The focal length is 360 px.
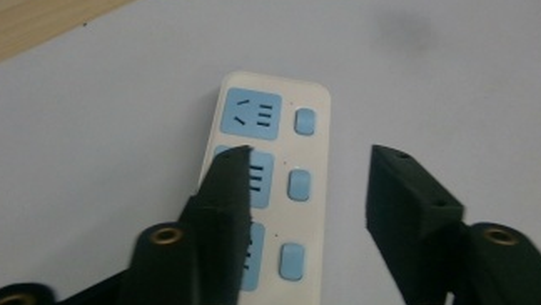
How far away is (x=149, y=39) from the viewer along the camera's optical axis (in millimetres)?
277

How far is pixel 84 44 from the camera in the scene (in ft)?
0.883

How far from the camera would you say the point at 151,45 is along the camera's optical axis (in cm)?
27.4

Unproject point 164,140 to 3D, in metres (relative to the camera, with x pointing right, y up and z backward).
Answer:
(-0.070, 0.008, -0.239)

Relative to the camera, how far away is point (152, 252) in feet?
0.210

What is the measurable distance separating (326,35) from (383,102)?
0.245 feet

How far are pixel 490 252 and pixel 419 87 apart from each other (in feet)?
0.797

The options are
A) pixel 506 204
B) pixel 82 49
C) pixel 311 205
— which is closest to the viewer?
pixel 311 205

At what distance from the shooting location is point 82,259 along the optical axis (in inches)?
7.92

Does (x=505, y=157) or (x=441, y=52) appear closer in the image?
(x=505, y=157)

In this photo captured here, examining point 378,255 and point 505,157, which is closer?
point 378,255

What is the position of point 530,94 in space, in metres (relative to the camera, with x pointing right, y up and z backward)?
(0.212, 0.048, -0.290)

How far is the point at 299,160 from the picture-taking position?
0.209 metres

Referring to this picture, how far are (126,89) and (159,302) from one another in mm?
229

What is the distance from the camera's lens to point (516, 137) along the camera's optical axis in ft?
0.880

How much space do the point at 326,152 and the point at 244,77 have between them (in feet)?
0.236

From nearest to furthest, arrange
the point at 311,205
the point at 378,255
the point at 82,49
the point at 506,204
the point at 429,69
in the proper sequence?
the point at 311,205 → the point at 378,255 → the point at 506,204 → the point at 82,49 → the point at 429,69

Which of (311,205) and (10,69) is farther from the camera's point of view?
(10,69)

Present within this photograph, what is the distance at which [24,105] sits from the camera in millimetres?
241

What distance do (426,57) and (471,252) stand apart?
0.267 m

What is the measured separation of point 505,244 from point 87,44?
0.289 meters

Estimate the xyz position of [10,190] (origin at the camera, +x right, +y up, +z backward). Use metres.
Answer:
(-0.154, -0.023, -0.215)

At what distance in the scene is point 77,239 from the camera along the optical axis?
206 millimetres
